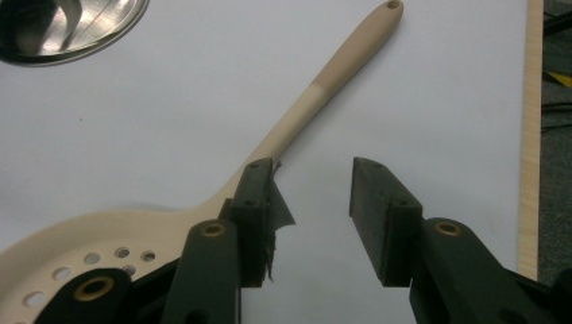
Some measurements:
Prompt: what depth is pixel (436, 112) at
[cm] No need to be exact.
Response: 21 centimeters

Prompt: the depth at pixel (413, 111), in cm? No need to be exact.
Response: 21 centimeters

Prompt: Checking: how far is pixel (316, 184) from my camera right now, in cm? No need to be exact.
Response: 19 centimeters

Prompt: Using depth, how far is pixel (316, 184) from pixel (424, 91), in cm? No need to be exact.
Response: 11 centimeters

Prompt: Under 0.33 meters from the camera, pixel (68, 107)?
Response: Yes

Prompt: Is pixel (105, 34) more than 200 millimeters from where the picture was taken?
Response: Yes

